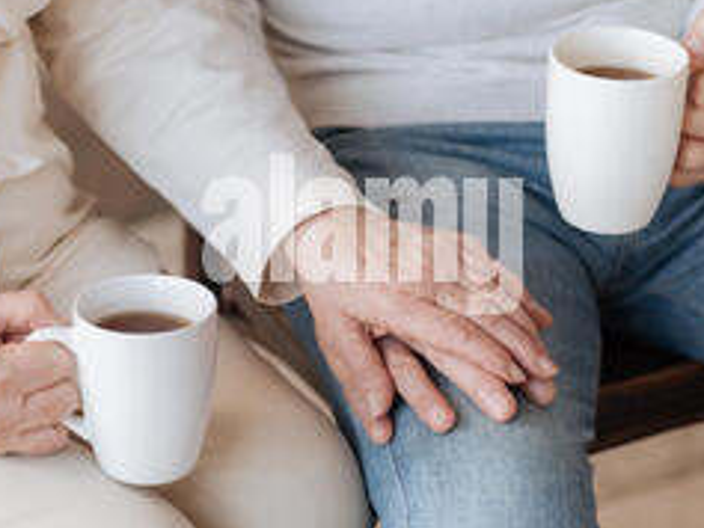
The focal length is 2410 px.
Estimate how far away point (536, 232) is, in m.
1.48
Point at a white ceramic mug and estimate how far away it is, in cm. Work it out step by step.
Position in the image: (144, 378)
Edges: (138, 277), (147, 484)
Size in pixels = √((147 − 138)² + (484 − 277)²) = 207 px
Actual size ≈ 10.8 cm
Distance = focal length × actual size ÷ size in pixels = 2410 × 10.8 ÷ 207 = 125.7 cm
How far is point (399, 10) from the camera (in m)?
1.54
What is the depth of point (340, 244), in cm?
137.0
